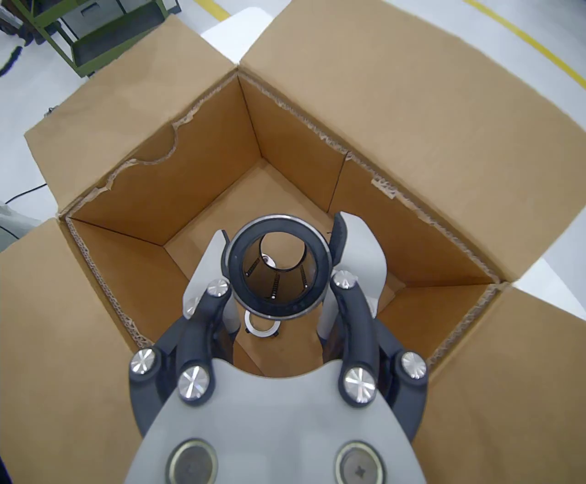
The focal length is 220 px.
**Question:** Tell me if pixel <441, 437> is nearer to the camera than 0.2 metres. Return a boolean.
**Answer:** True

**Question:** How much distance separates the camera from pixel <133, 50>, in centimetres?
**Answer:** Maybe 22.8 centimetres.

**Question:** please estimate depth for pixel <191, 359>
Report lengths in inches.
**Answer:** 2.5 inches or so.

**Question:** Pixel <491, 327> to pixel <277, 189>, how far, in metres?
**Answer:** ~0.289 metres

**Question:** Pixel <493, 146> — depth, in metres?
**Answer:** About 0.144 metres from the camera.

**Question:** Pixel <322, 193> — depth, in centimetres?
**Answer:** Somewhere near 28.5 centimetres.

